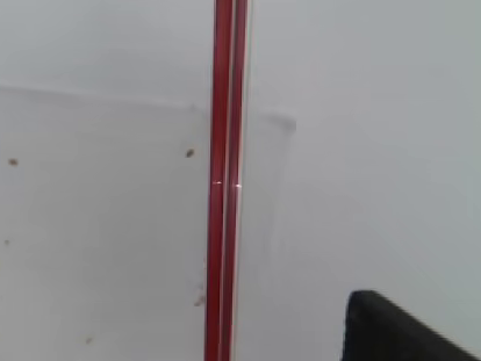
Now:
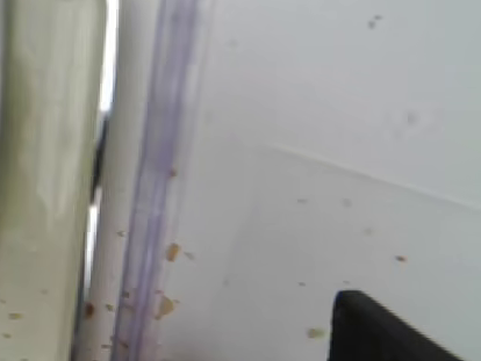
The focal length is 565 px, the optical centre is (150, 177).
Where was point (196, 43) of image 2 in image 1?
out of view
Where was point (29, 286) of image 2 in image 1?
out of view
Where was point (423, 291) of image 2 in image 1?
[52, 191]
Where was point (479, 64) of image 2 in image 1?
out of view
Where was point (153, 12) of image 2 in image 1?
out of view
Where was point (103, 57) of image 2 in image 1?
out of view
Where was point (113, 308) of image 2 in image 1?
out of view
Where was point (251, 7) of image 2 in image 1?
out of view
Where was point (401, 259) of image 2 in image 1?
[19, 162]
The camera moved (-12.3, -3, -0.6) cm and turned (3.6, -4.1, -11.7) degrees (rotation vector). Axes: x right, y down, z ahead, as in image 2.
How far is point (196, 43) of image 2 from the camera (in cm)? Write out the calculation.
In image 1: out of view, so can't triangulate
Estimated depth ≈ 19.6 cm
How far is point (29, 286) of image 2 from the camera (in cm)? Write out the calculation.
In image 1: out of view, so can't triangulate
Estimated depth ≈ 22.2 cm
